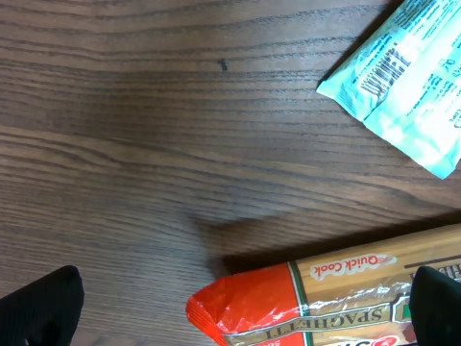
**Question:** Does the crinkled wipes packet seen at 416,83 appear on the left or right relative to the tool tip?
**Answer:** Right.

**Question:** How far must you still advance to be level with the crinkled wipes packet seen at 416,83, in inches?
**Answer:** 3.6 in.

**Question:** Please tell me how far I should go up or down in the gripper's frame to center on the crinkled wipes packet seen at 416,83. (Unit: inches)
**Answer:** Up 1.7 in.

